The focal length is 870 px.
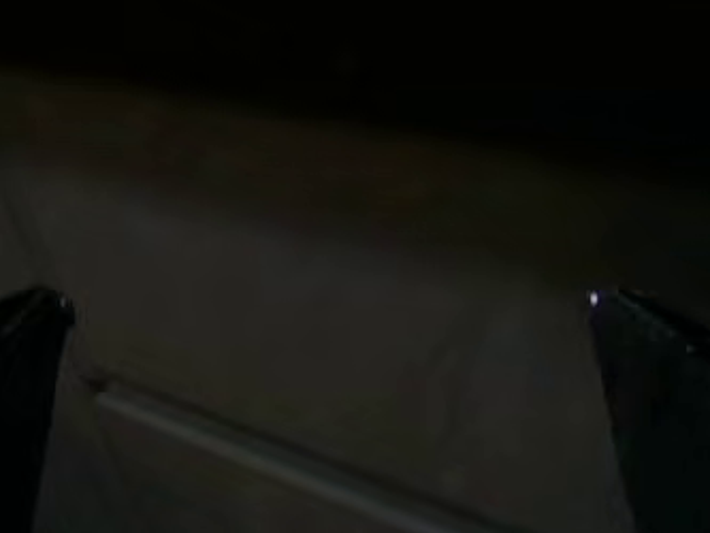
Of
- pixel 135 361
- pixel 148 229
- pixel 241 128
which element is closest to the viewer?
pixel 241 128

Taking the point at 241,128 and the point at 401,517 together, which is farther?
the point at 401,517

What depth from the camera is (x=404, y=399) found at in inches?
11.98

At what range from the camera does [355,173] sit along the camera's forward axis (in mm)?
244

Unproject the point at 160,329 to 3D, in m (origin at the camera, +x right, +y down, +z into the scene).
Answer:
(-0.080, 0.025, 0.354)

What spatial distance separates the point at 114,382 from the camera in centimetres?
40.6

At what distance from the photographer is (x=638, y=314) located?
10.2 cm

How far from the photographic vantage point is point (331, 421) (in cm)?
33.6

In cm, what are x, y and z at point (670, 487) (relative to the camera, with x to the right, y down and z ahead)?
(3.2, 2.3, 9.5)

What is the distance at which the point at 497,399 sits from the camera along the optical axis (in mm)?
280

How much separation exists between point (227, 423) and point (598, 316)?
286 mm

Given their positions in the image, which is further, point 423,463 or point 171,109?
point 423,463

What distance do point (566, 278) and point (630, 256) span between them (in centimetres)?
1.9

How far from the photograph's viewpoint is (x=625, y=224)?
0.700ft

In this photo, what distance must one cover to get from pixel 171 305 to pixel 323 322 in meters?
0.073

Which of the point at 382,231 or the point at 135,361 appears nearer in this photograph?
the point at 382,231

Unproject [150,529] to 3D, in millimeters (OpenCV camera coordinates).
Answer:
(-120, 153, 506)

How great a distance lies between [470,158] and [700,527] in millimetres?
142

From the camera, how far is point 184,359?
361 millimetres

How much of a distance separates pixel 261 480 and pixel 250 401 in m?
0.059

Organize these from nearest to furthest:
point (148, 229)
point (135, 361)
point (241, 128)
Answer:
point (241, 128) < point (148, 229) < point (135, 361)

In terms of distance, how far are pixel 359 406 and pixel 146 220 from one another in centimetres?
10.2

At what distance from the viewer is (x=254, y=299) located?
1.012ft
